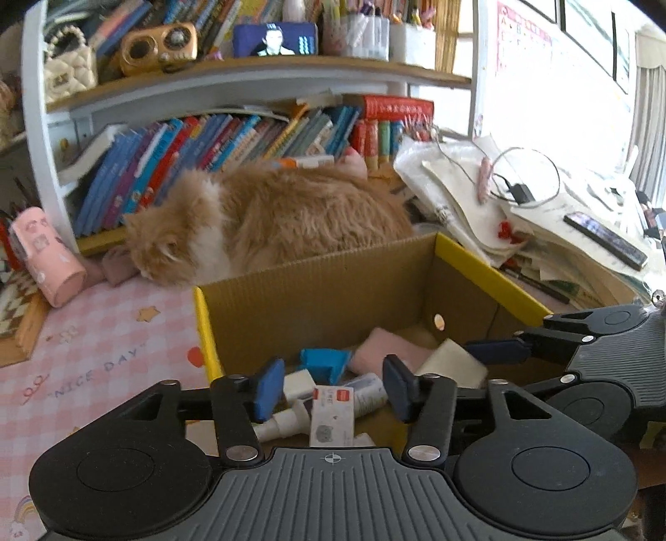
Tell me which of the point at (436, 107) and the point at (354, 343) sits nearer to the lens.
point at (354, 343)

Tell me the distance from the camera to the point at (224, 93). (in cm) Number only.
59.7

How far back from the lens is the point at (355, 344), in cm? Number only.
32.4

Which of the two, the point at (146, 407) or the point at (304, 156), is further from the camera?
point at (304, 156)

